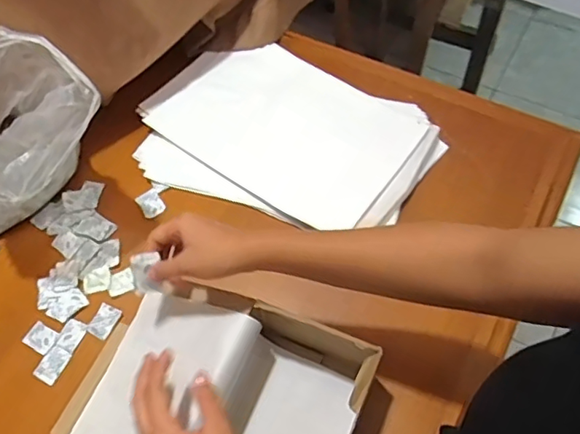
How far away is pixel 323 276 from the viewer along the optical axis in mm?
489

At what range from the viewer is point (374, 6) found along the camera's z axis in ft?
5.595

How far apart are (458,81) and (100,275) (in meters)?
1.544

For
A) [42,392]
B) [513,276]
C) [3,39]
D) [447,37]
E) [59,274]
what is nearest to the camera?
[513,276]

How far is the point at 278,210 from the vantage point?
70.3 cm

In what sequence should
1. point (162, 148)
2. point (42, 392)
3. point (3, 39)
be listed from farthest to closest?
point (162, 148), point (42, 392), point (3, 39)

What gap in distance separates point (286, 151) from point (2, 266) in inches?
15.82

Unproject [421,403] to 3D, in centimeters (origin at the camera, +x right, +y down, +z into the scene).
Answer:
(14.3, 20.2, 58.5)

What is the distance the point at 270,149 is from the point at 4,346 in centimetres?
41.5

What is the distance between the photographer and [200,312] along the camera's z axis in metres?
0.556

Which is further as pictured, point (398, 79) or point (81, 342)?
point (398, 79)

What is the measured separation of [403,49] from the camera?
1830 millimetres

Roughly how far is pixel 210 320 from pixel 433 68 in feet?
5.173

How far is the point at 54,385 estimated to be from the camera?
615 millimetres

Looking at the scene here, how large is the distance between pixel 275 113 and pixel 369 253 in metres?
0.378

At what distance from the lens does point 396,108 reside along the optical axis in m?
0.787

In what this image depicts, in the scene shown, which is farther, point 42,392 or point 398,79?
point 398,79

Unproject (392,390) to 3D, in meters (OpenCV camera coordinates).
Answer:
(0.112, 0.191, 0.592)

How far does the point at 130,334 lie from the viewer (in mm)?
575

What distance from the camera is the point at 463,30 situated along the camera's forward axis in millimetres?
1637

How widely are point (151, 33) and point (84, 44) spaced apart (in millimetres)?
84

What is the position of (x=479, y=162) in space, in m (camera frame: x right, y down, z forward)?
(0.265, -0.077, 0.752)

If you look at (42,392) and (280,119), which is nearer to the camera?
(42,392)
